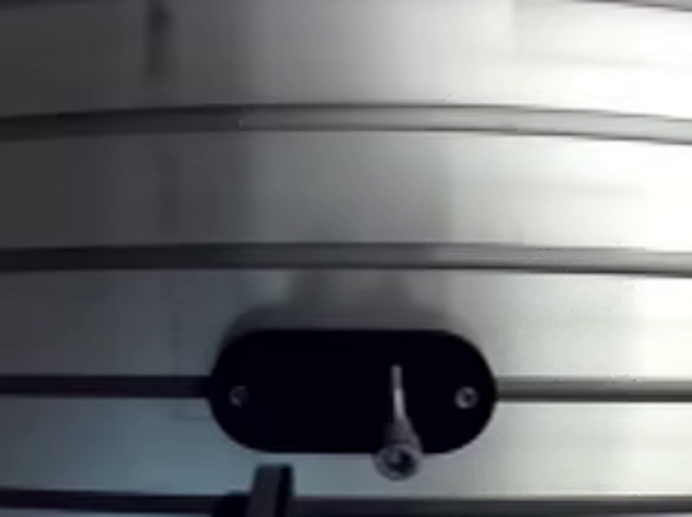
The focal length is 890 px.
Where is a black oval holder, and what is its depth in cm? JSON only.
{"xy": [281, 389], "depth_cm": 31.6}
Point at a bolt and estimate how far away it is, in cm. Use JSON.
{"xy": [398, 421], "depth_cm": 28.9}
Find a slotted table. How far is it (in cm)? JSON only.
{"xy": [654, 221], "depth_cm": 30.6}
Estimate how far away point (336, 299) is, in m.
0.32
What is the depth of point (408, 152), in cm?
30.0
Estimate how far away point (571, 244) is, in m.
0.31
